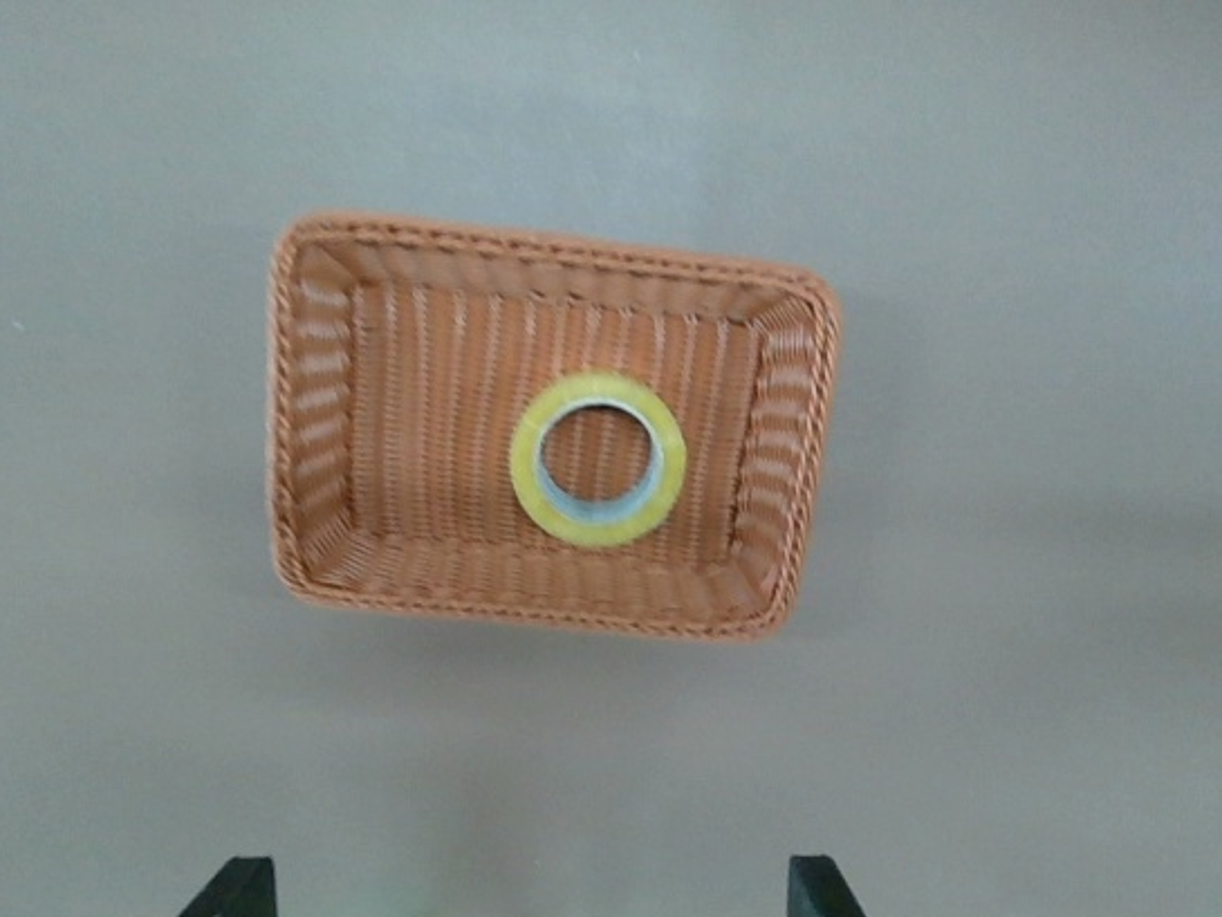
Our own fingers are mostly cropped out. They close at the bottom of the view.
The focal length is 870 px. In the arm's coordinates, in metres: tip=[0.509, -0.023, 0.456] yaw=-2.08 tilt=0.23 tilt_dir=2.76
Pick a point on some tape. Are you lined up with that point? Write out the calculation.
Tape: at (619, 521)
Spot straight below the gripper: (552, 430)
Offset right in the picture ≈ 0.044 m
Offset up in the picture ≈ -0.056 m
Picture right, in the arm's axes = (cos(yaw), sin(yaw)) = (cos(-2.08), sin(-2.08)) = (-0.487, -0.873)
Picture up, in the arm's axes = (-sin(yaw), cos(yaw)) = (0.873, -0.487)
Move = offset right * picture right + offset up * picture up = 0.044 * (-0.487, -0.873) + (-0.056) * (0.873, -0.487) = (-0.070, -0.011) m
Target = tip + move = (0.509, -0.023) + (-0.070, -0.011) = (0.439, -0.034) m
Length of the move = sqrt((-0.070)^2 + (-0.011)^2) = 0.071 m
Lined up (within 0.02 m)? 0.071 >= 0.02, so no
